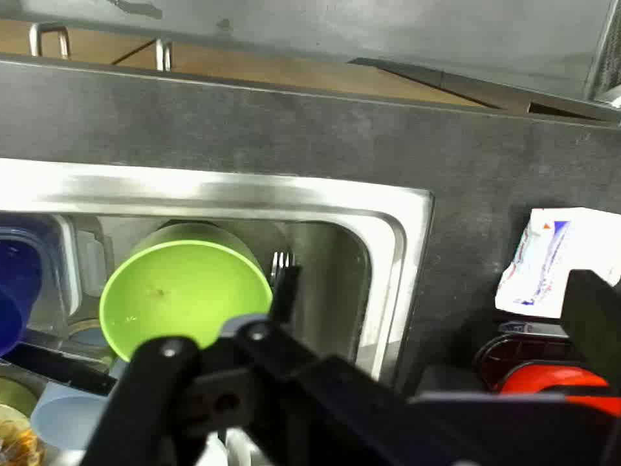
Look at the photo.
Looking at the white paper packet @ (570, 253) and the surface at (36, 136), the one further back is the white paper packet @ (570, 253).
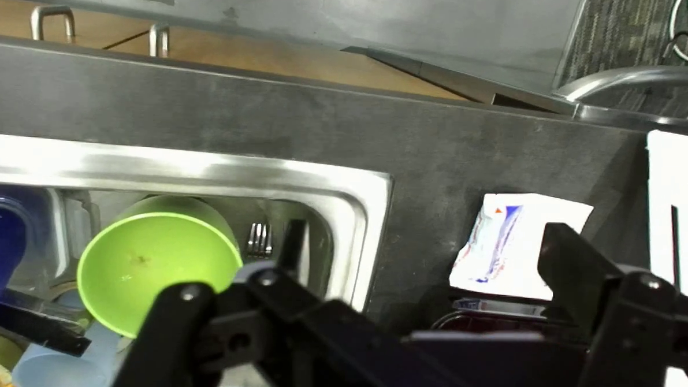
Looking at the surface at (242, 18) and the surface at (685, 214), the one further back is the surface at (242, 18).
